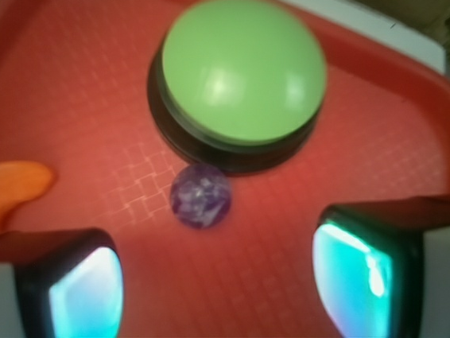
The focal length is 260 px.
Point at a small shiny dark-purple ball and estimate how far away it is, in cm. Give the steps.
Pixel: (202, 196)
Edge pixels: (197, 163), (203, 228)
Span in the image = √((203 − 197)² + (228 − 163)²) = 65 px
True span ≈ 2.6 cm
Depth = focal length × true span / span in the image = 260 × 2.6 / 65 = 10.4 cm
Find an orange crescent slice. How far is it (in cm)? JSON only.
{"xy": [11, 187], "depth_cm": 10.8}
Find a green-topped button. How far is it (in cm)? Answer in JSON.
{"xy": [242, 67], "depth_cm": 10.4}
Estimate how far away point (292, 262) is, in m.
0.12
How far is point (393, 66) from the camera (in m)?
0.15
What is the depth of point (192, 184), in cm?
10.2
